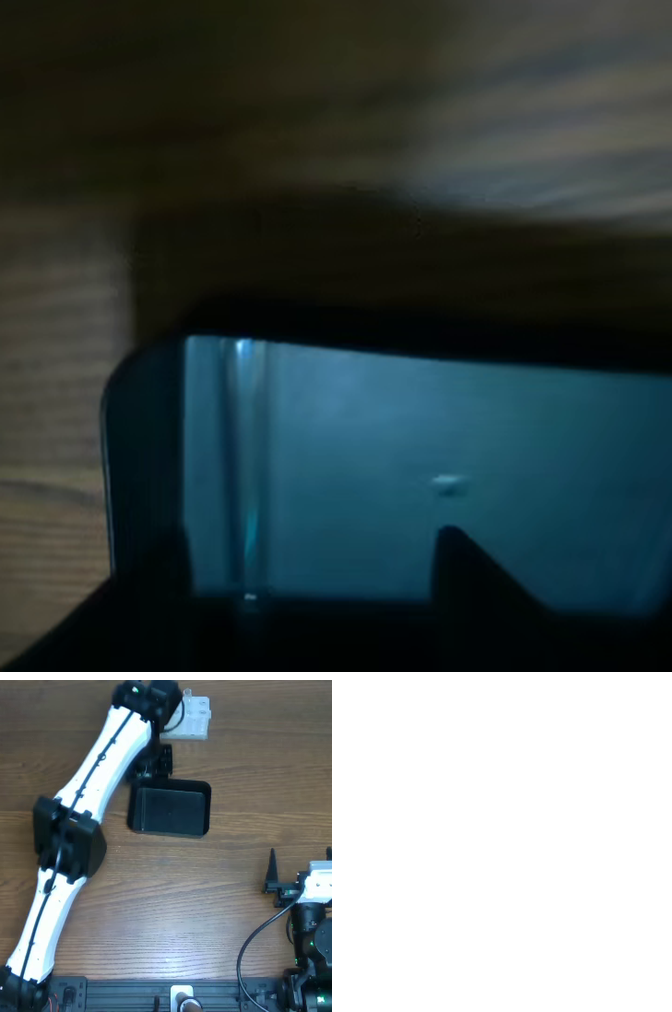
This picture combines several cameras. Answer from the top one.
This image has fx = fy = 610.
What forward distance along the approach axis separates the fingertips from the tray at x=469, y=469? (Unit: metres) Close to 0.078 metres.
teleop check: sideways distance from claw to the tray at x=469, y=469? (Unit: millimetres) Something like 44 millimetres right.
